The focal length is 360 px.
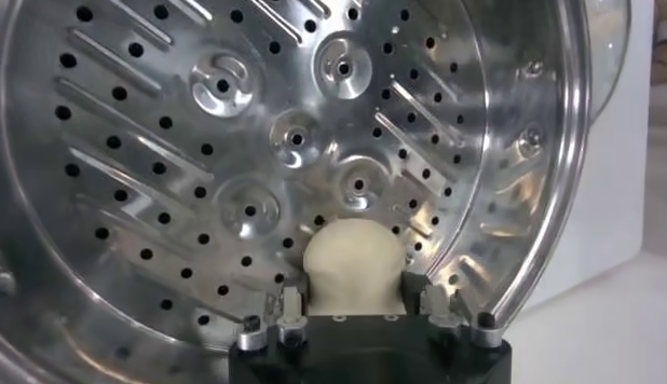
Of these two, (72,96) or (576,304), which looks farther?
(576,304)

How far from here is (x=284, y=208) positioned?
0.224 meters

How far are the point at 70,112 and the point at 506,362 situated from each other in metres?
0.229

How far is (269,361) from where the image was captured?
0.446 ft

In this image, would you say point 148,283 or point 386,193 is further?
point 386,193

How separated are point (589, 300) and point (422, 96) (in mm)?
494

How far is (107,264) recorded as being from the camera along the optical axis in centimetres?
19.7

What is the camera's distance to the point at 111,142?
0.186 meters

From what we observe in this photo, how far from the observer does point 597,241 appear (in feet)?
1.800

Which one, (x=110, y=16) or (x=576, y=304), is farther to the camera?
(x=576, y=304)

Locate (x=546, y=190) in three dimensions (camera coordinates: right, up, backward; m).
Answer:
(0.129, 0.001, -0.211)

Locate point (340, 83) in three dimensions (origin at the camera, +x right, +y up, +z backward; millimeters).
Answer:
(4, 66, -219)

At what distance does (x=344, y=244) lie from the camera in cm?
22.9

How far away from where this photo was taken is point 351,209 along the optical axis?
23.8 centimetres

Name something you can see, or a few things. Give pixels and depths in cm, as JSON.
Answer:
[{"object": "bun", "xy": [354, 263], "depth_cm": 22.6}]

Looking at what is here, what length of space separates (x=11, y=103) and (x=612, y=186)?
68.9cm

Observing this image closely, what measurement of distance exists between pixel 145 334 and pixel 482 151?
25.5 centimetres

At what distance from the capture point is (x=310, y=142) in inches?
8.68
